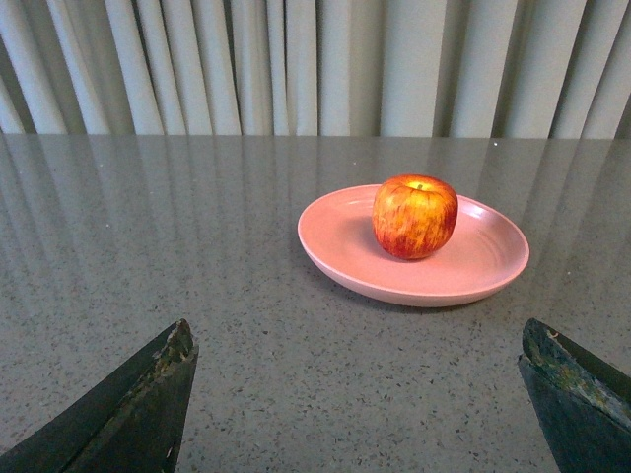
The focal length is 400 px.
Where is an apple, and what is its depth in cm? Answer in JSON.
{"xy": [415, 207], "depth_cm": 30.1}
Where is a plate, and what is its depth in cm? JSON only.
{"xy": [485, 253], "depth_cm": 34.2}
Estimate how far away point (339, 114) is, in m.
0.697
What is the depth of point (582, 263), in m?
0.348
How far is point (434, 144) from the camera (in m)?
0.682
